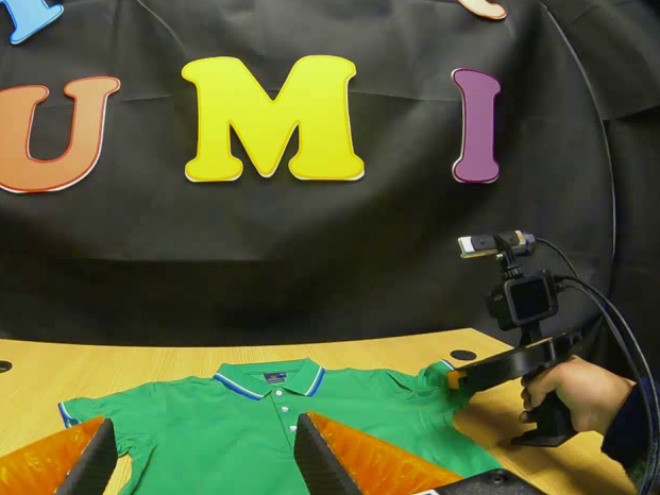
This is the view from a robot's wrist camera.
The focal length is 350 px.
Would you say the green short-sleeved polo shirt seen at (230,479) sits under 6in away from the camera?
No.

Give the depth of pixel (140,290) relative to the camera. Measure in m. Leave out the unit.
0.548

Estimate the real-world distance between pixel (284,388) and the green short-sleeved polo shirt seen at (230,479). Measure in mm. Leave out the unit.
183

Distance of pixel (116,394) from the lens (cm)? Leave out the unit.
32.5

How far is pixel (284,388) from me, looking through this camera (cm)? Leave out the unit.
41.1

